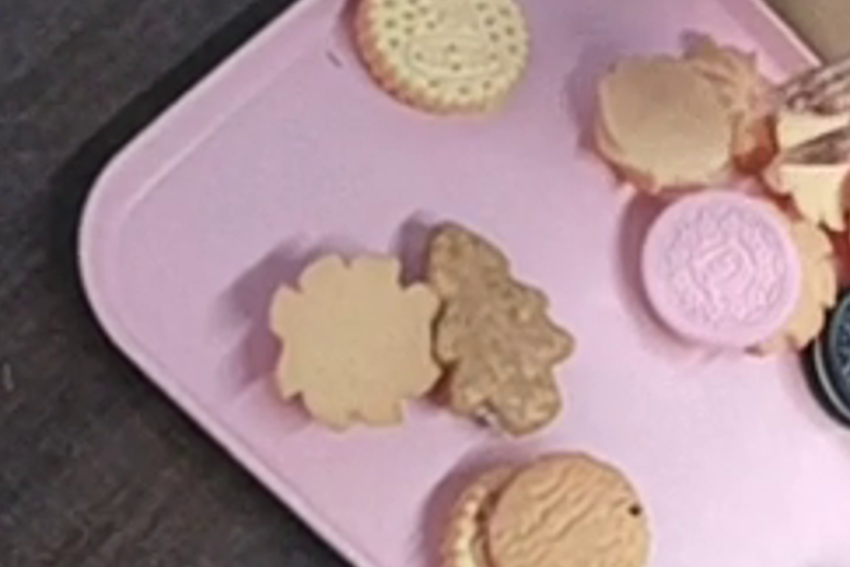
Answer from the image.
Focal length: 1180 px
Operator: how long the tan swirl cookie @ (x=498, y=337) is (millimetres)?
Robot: Roughly 48 mm.
